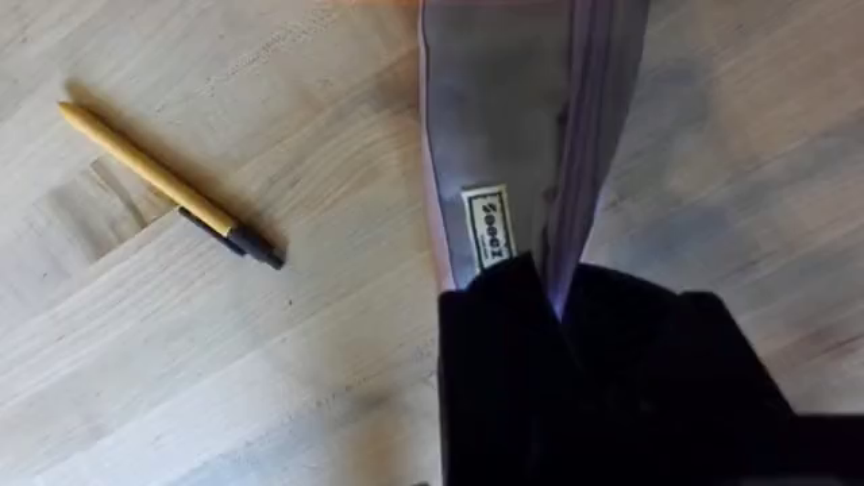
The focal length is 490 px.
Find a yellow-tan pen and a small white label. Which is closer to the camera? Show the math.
Yellow-tan pen: at (166, 185), depth ≈ 26.6 cm
Small white label: at (489, 226), depth ≈ 22.3 cm
Depths: 22.3 < 26.6
Closer: small white label
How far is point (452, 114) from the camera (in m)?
0.223
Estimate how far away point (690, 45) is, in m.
0.242
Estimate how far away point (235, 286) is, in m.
0.282
